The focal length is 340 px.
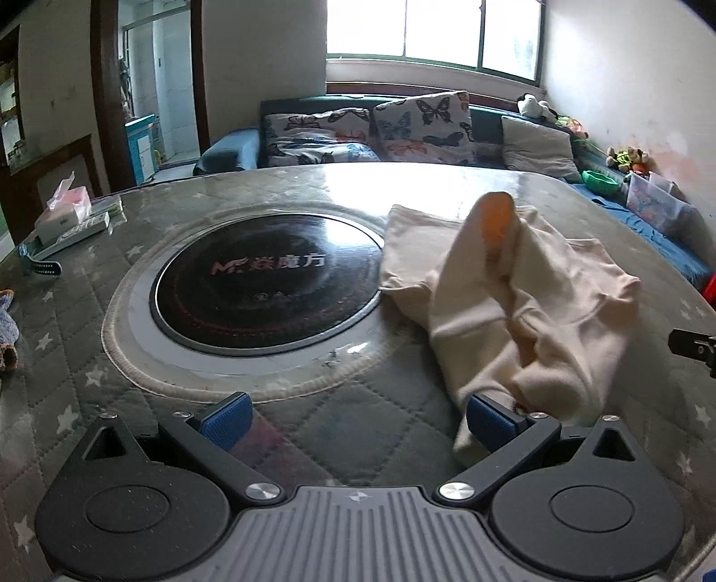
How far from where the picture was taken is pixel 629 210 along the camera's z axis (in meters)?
1.506

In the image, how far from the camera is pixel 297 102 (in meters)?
1.751

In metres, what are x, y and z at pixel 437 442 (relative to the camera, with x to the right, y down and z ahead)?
(0.044, 0.084, 0.168)

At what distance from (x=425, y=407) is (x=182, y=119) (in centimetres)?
444.0

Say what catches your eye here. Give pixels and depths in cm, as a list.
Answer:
- table (313, 425): 17.6 cm
- garment (528, 313): 21.6 cm
- hob (269, 284): 28.8 cm

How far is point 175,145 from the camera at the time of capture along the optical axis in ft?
11.482

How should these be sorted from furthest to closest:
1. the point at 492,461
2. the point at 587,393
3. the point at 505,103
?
the point at 505,103, the point at 587,393, the point at 492,461

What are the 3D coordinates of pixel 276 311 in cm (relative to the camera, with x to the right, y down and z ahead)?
(-6.5, 1.6, 26.0)

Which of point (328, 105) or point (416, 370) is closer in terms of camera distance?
point (416, 370)

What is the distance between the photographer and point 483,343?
0.198 meters

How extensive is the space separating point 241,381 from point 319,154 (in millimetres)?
1608

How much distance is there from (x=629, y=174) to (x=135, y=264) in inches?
95.31

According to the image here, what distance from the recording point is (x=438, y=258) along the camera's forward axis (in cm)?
30.9

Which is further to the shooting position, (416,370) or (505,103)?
(505,103)

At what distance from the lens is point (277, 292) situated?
28.0 centimetres

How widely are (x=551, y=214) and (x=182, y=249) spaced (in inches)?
20.46

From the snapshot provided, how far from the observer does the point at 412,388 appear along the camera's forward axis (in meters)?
0.201

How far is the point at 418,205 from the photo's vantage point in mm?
437
